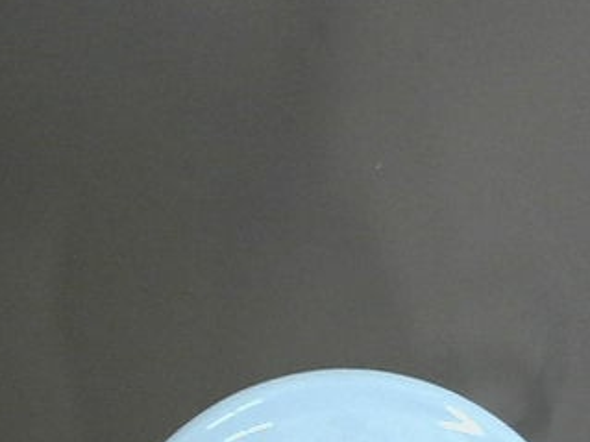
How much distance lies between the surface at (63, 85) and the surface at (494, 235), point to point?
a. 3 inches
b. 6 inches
b

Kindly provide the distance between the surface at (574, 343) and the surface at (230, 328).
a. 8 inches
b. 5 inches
b

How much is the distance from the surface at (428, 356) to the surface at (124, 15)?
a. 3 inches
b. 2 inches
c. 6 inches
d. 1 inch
c

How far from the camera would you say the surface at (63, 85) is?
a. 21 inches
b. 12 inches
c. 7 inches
b

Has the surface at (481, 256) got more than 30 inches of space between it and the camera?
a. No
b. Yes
a

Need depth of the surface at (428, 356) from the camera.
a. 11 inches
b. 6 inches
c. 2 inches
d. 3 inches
a

